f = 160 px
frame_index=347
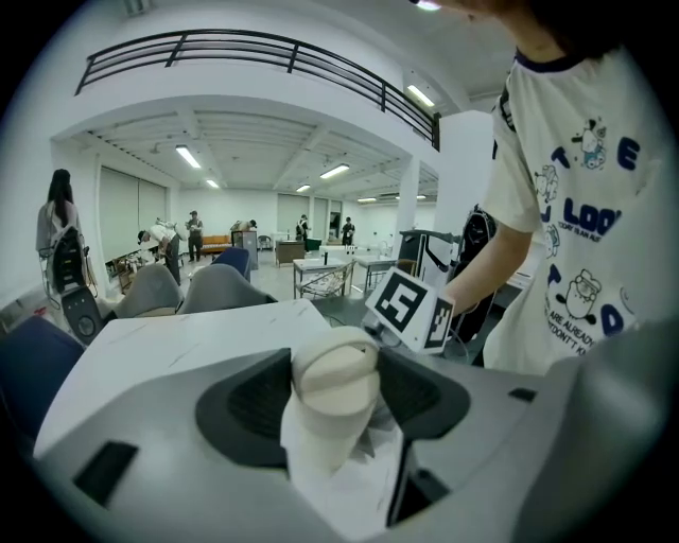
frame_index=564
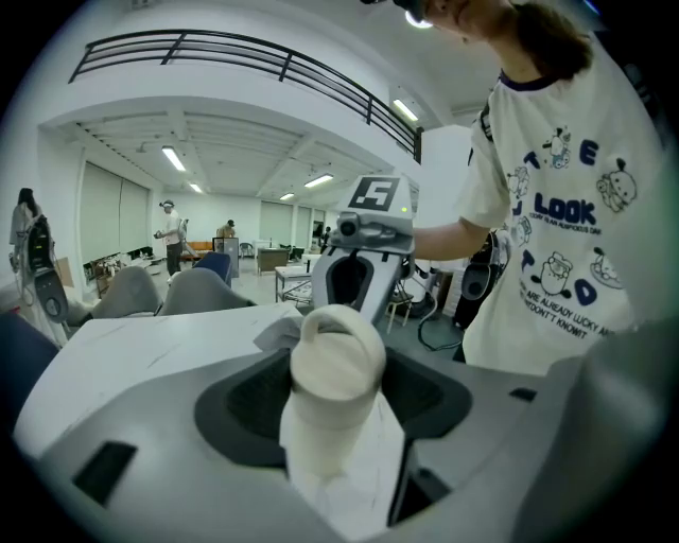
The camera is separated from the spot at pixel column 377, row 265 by 0.16 metres.
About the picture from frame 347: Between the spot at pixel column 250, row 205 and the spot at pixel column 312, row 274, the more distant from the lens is the spot at pixel column 250, row 205.
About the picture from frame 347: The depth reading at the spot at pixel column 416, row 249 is 1.90 metres.
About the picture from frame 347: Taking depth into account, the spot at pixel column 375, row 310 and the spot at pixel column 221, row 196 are 6.22 metres apart.
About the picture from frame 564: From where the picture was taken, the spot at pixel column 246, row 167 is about 3.14 metres away.
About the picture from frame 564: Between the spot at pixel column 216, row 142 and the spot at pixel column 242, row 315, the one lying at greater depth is the spot at pixel column 216, row 142.
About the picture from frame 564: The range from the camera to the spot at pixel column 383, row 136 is 2.08 metres.
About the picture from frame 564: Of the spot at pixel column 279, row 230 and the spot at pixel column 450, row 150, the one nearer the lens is the spot at pixel column 450, row 150.
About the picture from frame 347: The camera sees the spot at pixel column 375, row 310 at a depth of 0.19 metres.
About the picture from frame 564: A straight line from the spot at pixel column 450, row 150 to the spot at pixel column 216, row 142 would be 4.39 metres long.
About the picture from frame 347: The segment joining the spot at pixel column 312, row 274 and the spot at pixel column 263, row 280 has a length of 1.88 metres.
